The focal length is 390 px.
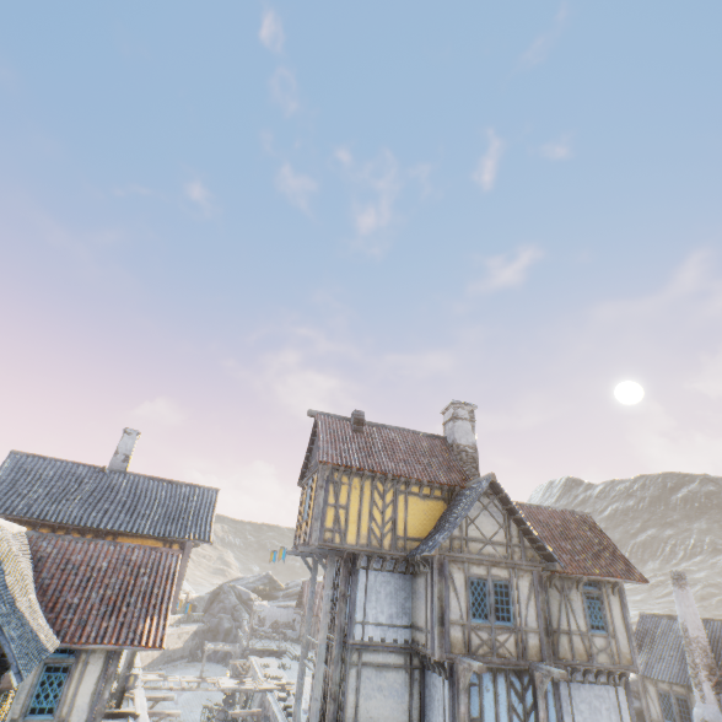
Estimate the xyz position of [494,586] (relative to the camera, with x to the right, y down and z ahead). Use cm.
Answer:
(468, 809, 1364)

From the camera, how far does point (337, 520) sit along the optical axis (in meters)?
14.8

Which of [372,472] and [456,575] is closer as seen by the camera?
[456,575]

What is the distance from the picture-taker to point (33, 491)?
17.4 metres

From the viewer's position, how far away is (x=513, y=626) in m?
13.1

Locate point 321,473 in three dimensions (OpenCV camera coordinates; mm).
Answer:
(-1614, 4680, 15515)

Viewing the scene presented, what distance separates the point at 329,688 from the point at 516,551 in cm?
815

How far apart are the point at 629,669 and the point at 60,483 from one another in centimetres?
2549

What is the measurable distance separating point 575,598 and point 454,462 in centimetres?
681

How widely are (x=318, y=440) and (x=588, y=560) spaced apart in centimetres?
1231

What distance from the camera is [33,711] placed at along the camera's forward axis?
1077 centimetres

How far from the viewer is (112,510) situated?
18.4 meters

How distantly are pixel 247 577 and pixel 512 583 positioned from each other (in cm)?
5791

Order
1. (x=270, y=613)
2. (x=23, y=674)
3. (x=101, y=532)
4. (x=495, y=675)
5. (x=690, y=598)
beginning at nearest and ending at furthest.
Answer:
(x=23, y=674) < (x=495, y=675) < (x=101, y=532) < (x=690, y=598) < (x=270, y=613)

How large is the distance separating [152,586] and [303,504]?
6437 millimetres

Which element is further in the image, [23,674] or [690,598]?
[690,598]

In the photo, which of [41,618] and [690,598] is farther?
[690,598]

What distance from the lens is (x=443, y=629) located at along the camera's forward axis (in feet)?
41.3

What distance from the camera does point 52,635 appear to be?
10967 millimetres

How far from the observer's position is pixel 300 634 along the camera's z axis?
136 ft

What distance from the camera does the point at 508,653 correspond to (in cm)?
1270

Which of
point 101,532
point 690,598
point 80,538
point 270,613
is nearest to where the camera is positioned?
point 80,538

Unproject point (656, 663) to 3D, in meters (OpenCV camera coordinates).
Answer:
(16.25, 16.93, 21.43)
